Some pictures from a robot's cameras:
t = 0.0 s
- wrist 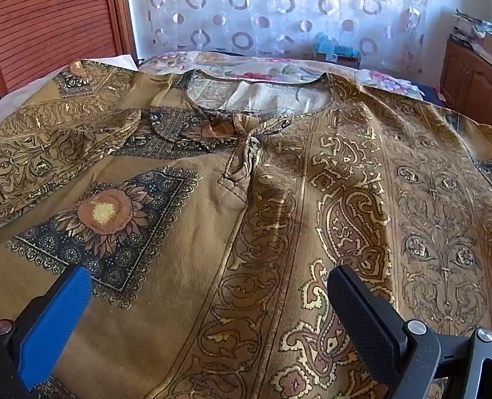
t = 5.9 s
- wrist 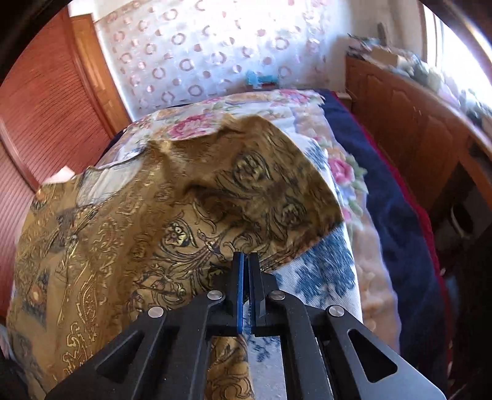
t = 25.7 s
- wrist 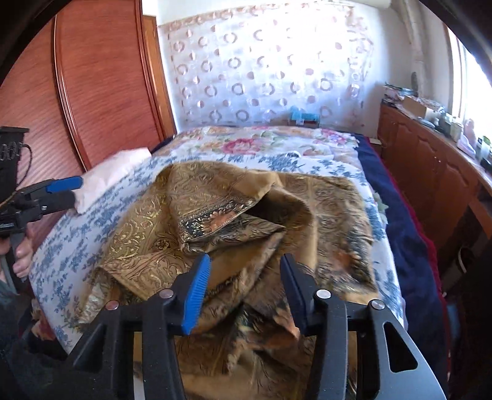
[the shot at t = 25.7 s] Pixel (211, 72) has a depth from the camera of 171.2 cm.
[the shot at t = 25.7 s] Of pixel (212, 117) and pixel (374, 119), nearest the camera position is pixel (374, 119).
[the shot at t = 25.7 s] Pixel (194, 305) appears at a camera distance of 7.8 cm.
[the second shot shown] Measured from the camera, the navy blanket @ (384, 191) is 45.7 cm away.
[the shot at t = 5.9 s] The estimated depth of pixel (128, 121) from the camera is 177.5 cm.
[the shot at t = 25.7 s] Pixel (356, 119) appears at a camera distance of 163.4 cm.
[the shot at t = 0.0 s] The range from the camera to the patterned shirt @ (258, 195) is 19.1 cm.
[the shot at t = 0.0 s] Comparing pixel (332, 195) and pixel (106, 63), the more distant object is pixel (106, 63).
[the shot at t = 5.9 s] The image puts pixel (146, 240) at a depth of 16.9 cm.
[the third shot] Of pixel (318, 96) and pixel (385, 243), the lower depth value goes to pixel (385, 243).
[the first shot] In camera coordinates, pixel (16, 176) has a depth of 19.5 cm.
